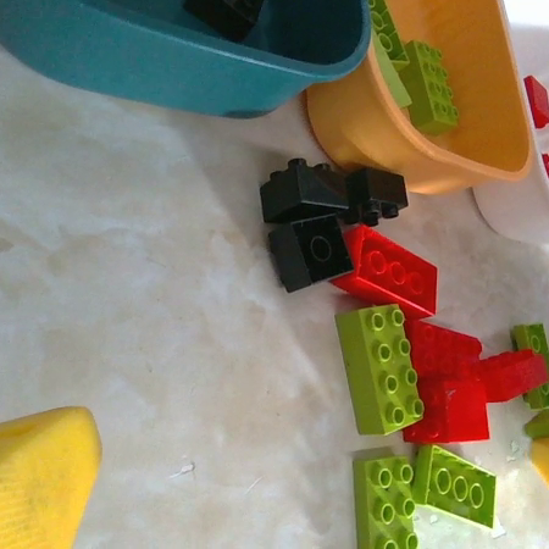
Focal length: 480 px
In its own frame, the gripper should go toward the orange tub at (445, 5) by 3.4 in right and 3.5 in up.
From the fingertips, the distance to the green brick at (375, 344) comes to 6.1 in.
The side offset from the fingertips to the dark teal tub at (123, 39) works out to 2.8 in left.
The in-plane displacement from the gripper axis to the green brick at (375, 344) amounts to 0.8 in right and 3.0 in down.
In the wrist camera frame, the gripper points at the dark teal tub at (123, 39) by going up.
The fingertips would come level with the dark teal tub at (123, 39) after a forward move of 4.0 in.
